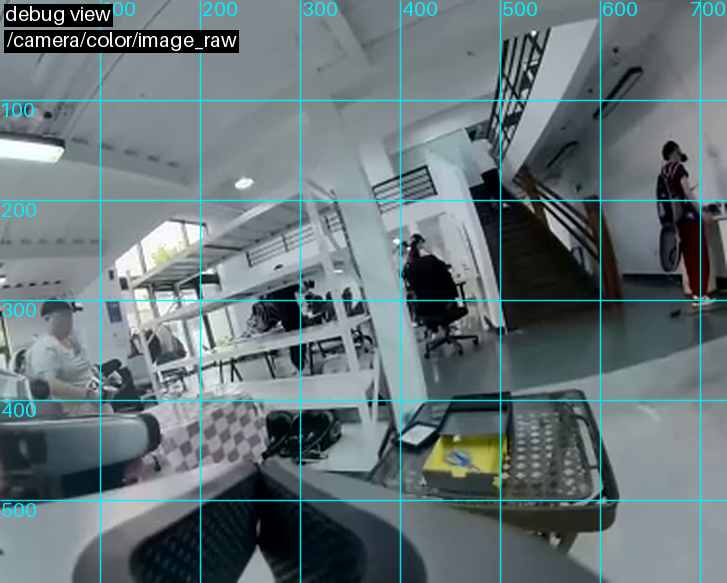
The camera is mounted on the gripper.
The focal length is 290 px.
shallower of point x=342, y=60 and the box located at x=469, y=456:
The box located at x=469, y=456.
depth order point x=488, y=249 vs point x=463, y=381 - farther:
Point x=488, y=249.
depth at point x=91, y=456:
0.09 meters.
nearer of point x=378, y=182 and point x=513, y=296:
Point x=513, y=296.
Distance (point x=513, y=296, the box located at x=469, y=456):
3.39 meters.
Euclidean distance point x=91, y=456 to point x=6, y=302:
5.76 meters.
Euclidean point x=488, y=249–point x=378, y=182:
4.33 meters.
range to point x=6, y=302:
2.35 meters.
